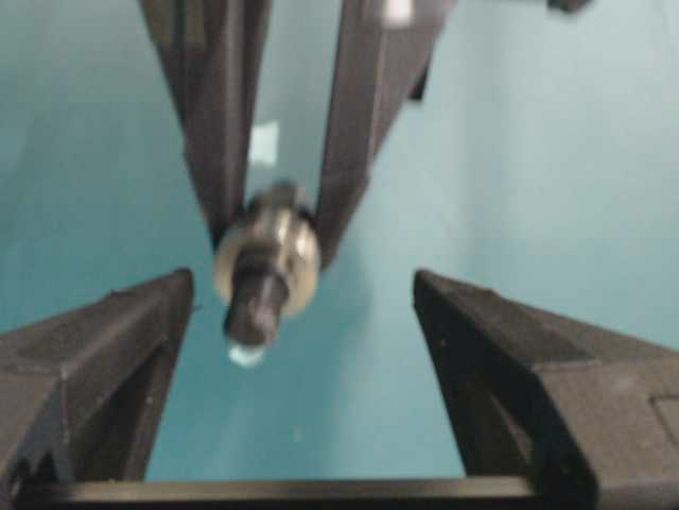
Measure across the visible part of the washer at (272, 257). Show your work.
Real size ≈ 1.6 cm
Edge pixels: (219, 247), (320, 267)
Size in pixels = √((320 - 219)² + (267 - 247)²) = 103 px
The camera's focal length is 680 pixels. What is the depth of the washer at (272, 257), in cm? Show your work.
Distance from the camera = focal length · real size / size in pixels = 680 · 1.6 / 103 = 10.6 cm
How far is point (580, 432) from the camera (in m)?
0.067
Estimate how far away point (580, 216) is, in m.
0.224
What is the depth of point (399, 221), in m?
0.214
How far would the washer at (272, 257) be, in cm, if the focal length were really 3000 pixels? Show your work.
Distance from the camera = focal length · real size / size in pixels = 3000 · 1.6 / 103 = 46.6 cm
